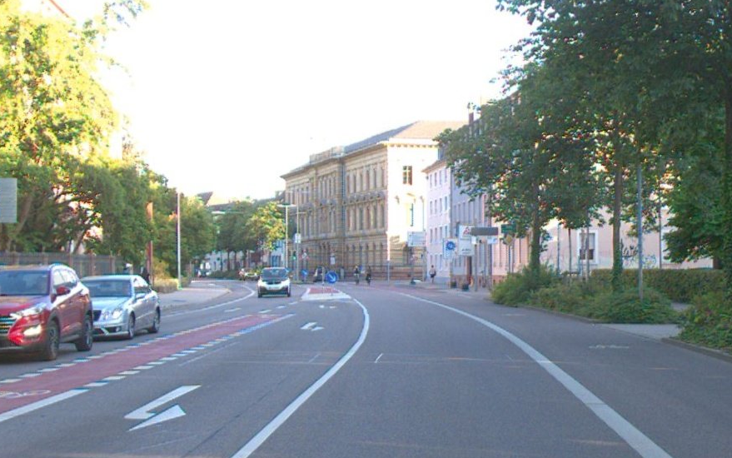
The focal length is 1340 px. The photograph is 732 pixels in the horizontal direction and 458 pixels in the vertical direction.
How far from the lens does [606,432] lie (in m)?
12.5

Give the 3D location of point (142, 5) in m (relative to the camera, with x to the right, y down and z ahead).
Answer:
(-9.24, -8.88, 57.58)

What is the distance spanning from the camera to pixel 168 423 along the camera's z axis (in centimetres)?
1367

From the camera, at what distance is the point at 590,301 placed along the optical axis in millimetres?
42713

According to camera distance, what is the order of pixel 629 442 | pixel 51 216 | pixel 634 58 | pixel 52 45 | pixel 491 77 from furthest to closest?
pixel 51 216
pixel 491 77
pixel 52 45
pixel 634 58
pixel 629 442

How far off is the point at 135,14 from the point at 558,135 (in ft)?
76.0

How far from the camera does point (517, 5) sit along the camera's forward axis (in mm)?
25845

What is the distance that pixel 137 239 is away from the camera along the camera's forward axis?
226 feet

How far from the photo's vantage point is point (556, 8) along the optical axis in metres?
25.0

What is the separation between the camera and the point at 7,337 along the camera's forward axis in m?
23.6

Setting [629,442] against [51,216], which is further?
[51,216]

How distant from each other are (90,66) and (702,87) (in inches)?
1301

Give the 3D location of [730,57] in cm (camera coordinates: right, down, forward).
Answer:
(664, -298, 2407)

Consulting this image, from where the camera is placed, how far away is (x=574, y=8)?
971 inches

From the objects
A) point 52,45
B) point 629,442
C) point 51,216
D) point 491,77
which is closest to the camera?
point 629,442

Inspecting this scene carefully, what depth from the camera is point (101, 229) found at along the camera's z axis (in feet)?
241

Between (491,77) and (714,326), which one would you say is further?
(491,77)

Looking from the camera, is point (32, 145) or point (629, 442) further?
point (32, 145)

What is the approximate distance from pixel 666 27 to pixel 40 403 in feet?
48.9

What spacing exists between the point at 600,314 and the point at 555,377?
20779mm

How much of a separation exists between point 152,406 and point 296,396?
5.53ft

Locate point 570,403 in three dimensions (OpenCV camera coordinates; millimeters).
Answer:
(2355, 1914, 15280)

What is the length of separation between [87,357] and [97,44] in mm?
33227
